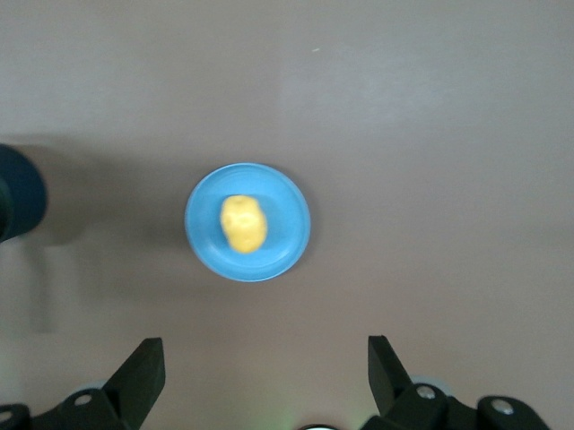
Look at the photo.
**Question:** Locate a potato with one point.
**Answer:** [243, 224]

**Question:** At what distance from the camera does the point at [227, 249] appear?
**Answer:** 23.1 inches

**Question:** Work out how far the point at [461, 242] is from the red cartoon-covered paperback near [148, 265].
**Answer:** I'd need a view that shows the red cartoon-covered paperback, and this one doesn't.

